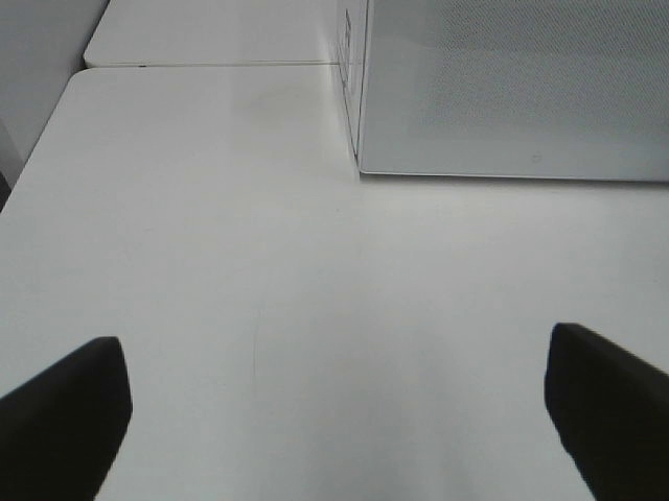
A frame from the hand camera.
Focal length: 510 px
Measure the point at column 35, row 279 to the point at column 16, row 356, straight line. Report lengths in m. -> 0.077 metres
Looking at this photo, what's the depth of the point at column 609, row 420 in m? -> 0.097 metres
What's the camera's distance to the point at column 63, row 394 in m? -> 0.094 metres
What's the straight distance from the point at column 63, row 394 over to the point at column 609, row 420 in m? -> 0.100 metres
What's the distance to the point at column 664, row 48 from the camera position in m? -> 0.436 metres
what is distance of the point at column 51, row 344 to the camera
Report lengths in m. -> 0.415 metres
